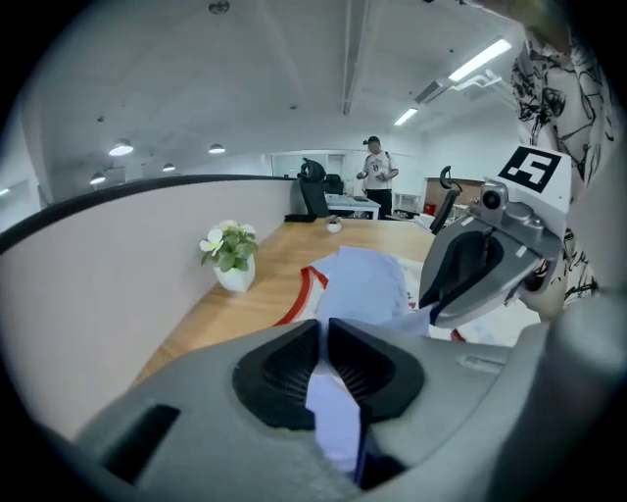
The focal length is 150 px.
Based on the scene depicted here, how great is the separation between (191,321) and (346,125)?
5.696 m

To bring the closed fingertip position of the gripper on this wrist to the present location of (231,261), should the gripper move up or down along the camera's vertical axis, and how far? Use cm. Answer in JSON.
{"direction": "up", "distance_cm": 2.9}

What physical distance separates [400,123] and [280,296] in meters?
5.141

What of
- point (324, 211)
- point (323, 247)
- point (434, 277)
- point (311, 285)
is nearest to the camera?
point (434, 277)

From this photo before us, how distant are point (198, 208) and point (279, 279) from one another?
0.784 feet

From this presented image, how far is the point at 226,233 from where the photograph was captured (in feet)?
0.843

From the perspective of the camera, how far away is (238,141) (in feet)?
13.529

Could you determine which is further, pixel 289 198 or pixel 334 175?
pixel 334 175

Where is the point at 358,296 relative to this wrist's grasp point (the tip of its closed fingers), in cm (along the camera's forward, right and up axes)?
(16.3, 6.8, -4.0)

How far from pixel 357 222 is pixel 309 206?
333 mm

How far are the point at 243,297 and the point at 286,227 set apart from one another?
48.6 centimetres

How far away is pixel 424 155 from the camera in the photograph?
3.939 meters

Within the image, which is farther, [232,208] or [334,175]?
[334,175]

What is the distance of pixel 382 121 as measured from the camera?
3.730 meters

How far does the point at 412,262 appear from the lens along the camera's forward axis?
39.5 cm

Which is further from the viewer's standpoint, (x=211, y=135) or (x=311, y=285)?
(x=211, y=135)

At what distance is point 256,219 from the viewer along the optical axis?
50.4cm

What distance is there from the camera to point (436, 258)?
11.8 centimetres

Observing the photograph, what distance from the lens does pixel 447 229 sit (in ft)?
0.411

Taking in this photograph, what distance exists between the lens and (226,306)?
0.255 metres

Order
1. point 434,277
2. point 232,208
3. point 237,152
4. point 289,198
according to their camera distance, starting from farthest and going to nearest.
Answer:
1. point 237,152
2. point 289,198
3. point 232,208
4. point 434,277

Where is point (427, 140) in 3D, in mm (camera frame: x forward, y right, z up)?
(3679, 3695, 3647)

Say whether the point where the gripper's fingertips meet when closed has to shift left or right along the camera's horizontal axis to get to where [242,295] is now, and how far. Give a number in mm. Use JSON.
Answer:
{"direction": "left", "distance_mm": 170}

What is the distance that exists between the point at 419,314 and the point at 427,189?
19.333 ft

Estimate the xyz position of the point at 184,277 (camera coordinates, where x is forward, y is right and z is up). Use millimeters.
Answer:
(222, -254, -57)

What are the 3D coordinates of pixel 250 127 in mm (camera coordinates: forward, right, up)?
(3872, -2270, 4002)

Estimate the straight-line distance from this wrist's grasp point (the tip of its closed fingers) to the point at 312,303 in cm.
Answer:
16.6
